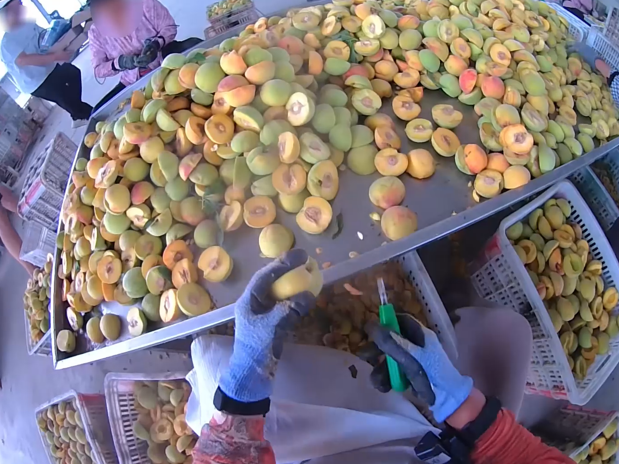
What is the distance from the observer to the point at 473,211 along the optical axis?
0.41 m

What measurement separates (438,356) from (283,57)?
61.1 centimetres

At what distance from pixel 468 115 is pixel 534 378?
0.75 metres

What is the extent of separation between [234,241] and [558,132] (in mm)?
800

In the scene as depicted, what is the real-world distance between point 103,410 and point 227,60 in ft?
3.58

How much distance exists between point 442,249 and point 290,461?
71.9cm

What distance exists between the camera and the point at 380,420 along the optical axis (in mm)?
334

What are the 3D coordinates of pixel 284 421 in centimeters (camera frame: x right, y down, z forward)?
(-3.9, 28.6, 34.9)

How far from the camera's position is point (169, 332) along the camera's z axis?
42.0 centimetres

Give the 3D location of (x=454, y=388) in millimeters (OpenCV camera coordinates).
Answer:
(156, 166, 234)

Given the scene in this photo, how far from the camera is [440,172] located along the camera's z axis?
0.49 meters

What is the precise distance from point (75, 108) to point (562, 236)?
322.7 cm

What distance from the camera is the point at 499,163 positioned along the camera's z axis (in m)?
0.44

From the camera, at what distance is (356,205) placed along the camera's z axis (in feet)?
1.61

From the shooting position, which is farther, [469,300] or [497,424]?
[469,300]

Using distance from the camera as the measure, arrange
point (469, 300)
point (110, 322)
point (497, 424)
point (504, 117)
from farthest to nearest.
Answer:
1. point (469, 300)
2. point (110, 322)
3. point (504, 117)
4. point (497, 424)

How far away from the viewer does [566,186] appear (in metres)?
0.55

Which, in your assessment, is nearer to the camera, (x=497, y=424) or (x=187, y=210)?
(x=497, y=424)

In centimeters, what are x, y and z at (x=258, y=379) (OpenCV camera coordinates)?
(-5.6, 15.9, 26.7)

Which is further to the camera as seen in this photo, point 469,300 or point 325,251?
point 469,300

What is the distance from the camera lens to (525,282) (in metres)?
0.48

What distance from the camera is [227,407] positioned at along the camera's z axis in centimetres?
25.3

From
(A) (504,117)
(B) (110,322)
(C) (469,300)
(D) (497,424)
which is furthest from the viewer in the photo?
(C) (469,300)
